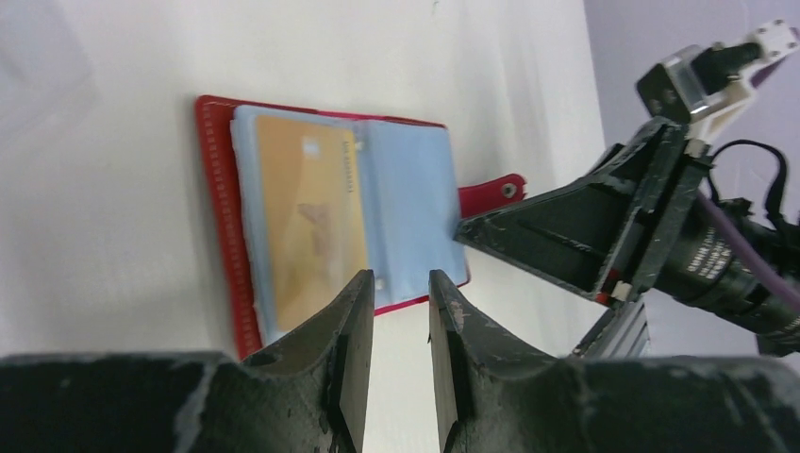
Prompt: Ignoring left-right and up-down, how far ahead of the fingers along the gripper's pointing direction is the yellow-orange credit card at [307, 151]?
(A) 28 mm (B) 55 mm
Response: (B) 55 mm

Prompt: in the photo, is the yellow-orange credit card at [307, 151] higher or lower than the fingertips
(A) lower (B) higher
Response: (B) higher

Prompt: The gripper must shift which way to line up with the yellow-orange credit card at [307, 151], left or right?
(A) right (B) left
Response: (B) left

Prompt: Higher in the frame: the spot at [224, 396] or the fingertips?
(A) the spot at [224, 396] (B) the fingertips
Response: (B) the fingertips

